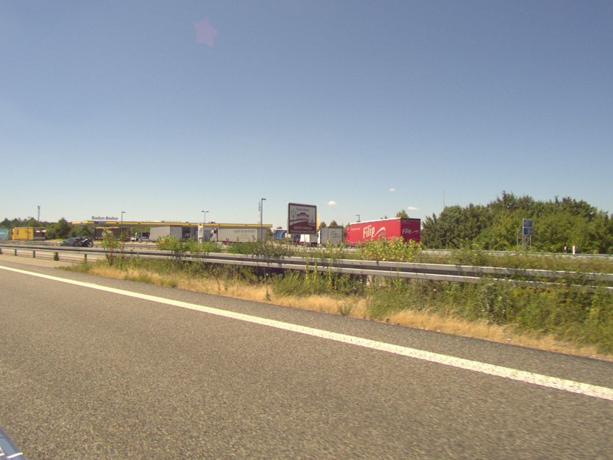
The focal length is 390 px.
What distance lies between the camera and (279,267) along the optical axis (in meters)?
10.1

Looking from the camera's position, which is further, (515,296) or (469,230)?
(469,230)

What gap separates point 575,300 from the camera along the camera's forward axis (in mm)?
5964

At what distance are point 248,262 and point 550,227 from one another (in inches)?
1532

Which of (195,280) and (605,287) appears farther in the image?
(195,280)

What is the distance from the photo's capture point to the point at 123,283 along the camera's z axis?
1121 cm

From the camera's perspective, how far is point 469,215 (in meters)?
48.1

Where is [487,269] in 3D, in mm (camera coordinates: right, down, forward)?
(3168, 677, 6935)

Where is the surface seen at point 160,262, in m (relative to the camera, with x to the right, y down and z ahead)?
(-5.31, 1.14, 13.86)

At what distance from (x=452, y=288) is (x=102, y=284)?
9466mm

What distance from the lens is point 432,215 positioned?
173ft

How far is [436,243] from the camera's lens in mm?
50319

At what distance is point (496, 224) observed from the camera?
1688 inches

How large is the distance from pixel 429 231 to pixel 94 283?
4684 centimetres

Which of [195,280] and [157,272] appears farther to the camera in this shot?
[157,272]

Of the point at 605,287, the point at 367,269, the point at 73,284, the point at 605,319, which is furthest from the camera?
the point at 73,284

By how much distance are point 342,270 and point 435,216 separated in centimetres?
4706

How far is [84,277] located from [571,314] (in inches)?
521

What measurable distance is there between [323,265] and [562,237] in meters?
39.1

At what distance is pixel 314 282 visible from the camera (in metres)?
9.01

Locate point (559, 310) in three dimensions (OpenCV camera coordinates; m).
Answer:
(3.75, 1.16, 5.92)

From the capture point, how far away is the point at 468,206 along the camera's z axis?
169 feet

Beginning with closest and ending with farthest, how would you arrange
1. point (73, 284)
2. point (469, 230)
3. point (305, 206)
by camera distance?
point (73, 284) → point (305, 206) → point (469, 230)
